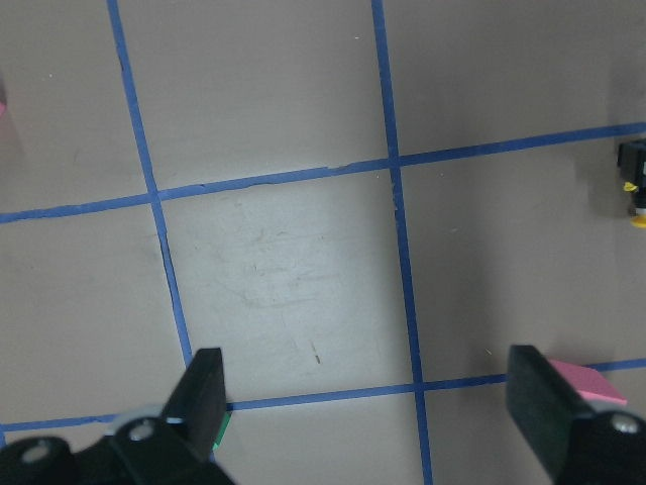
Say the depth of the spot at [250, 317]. approx. 19.3 inches
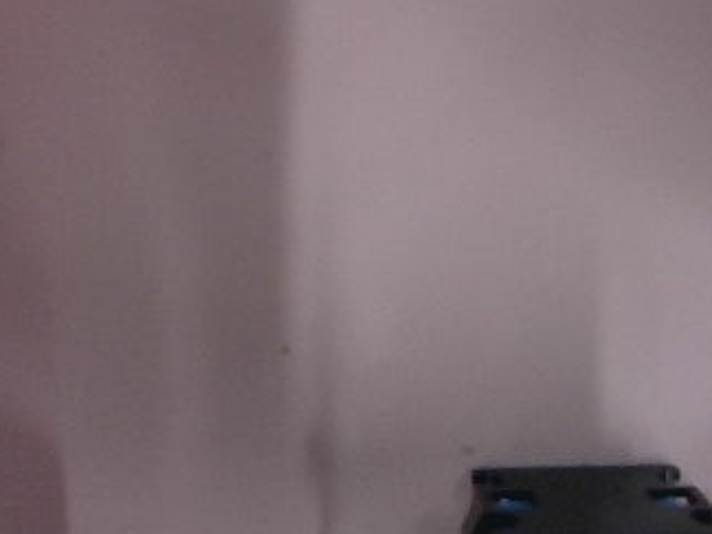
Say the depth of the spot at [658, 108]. approx. 5.7 inches
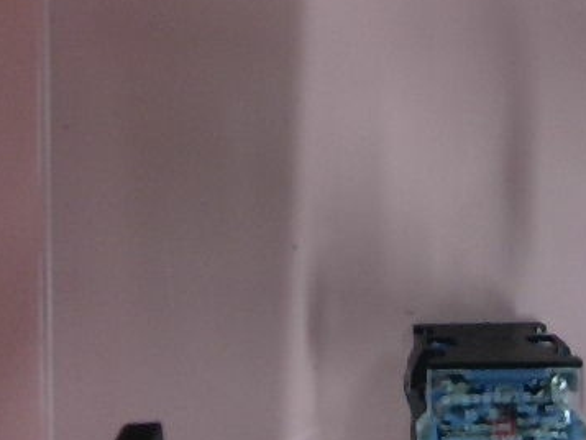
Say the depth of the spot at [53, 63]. approx. 6.7 inches
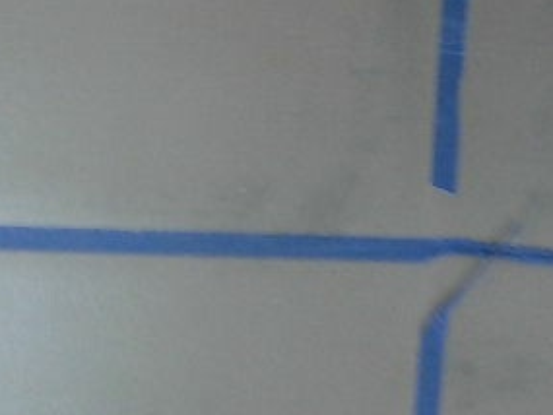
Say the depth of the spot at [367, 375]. approx. 14.2 inches
